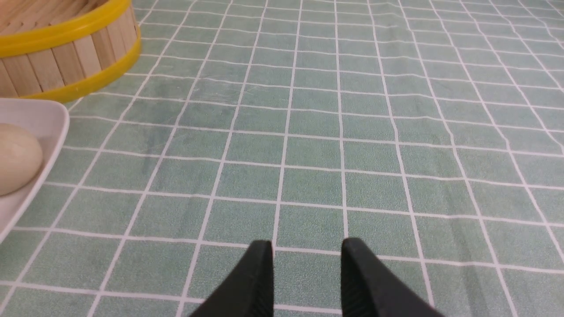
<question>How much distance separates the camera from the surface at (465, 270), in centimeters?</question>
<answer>roughly 23.1cm</answer>
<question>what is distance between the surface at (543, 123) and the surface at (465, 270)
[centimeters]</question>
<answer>roughly 18.7cm</answer>
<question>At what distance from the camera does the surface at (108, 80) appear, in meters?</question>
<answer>roughly 0.364m</answer>
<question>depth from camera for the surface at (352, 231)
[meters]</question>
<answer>roughly 0.248m</answer>
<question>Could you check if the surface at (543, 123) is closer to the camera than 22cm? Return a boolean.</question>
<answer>false</answer>
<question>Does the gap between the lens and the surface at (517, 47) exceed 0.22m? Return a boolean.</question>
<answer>true</answer>
